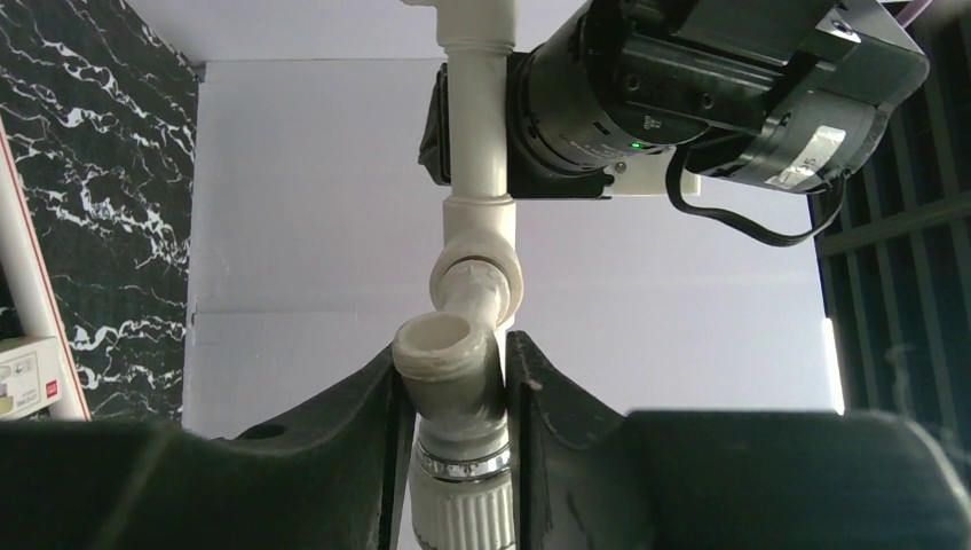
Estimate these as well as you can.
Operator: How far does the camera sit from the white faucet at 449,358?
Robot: 10.9 centimetres.
